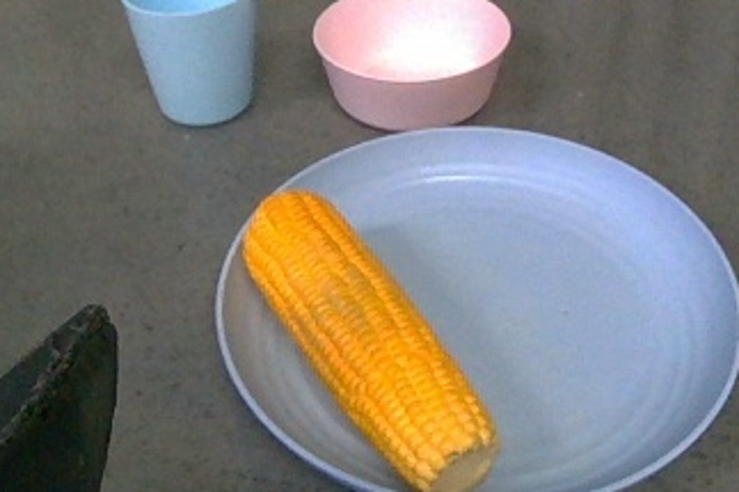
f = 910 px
How wide is the corn located at (355, 323) from the gripper's point of view, in cm? Return JSON. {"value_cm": 4.6}
